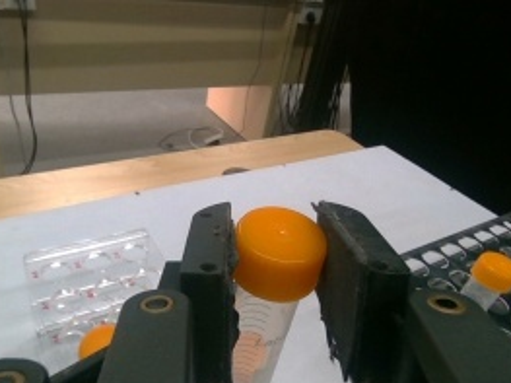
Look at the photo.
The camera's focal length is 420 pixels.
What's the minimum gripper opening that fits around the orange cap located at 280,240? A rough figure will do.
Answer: 2 centimeters
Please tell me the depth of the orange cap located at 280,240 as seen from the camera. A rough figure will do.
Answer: 10 centimeters
